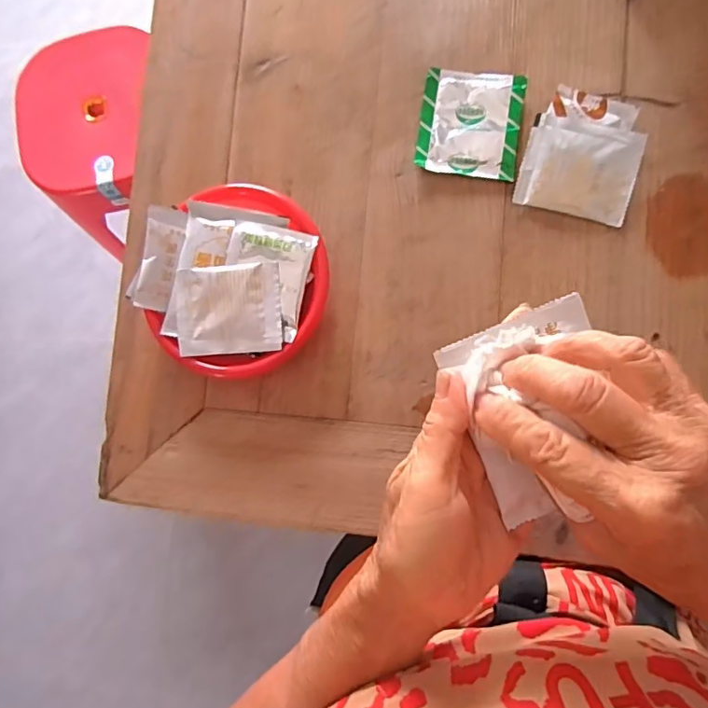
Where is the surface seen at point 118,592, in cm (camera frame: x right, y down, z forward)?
(-57.2, 58.3, 129.3)

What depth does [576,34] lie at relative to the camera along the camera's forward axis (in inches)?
15.78

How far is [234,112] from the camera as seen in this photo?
1.454 feet

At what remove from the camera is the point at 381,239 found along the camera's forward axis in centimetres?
41.0

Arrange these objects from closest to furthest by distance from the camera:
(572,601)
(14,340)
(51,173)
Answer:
1. (572,601)
2. (51,173)
3. (14,340)

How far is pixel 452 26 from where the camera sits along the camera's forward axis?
420 mm

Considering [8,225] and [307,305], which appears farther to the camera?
[8,225]

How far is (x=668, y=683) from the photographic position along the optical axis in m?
0.235

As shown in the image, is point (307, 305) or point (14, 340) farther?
point (14, 340)

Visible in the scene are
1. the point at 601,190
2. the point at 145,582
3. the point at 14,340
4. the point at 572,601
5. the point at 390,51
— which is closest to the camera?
the point at 572,601

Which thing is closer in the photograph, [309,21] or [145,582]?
[309,21]

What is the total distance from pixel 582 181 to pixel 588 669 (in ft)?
1.005

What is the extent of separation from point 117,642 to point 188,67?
1.334 metres

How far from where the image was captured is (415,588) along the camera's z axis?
233 millimetres

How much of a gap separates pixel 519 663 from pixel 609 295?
0.815 feet

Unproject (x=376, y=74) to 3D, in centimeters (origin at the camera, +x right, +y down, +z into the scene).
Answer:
(1.8, -21.8, 42.4)

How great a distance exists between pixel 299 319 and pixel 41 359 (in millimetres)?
1311

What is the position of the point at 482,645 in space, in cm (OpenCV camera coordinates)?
(7.0, 15.7, 28.1)

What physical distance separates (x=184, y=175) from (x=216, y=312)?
0.128 metres

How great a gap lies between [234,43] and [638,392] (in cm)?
41.5

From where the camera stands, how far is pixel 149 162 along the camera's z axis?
0.452 metres

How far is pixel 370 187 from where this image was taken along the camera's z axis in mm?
415

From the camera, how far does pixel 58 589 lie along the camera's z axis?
128.4cm
